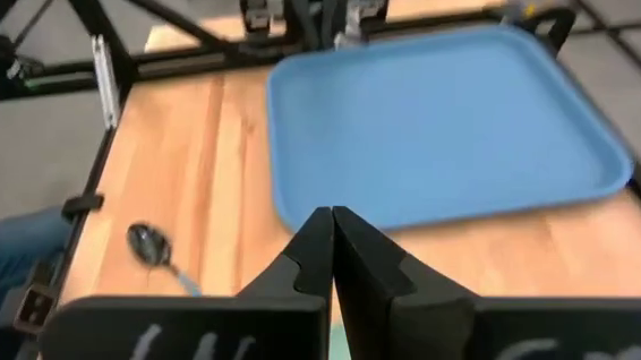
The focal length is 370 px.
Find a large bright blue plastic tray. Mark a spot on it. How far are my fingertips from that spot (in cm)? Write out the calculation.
Where the fingertips would meet: pixel (329, 220), depth ≈ 10.9 cm
Large bright blue plastic tray: pixel (436, 128), depth ≈ 52.8 cm
Ahead = object depth - fingertip depth = 52.8 - 10.9 = 41.9 cm
Right of the fingertips ≈ 19.6 cm
Down from the fingertips ≈ -6.0 cm
Straight-line distance = sqrt(ahead^2 + right^2 + down^2) = sqrt(41.9^2 + 19.6^2 + (-6.0)^2) = 46.6 cm
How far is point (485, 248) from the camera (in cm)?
41.7
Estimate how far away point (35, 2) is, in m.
2.540
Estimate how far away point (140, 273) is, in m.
0.448
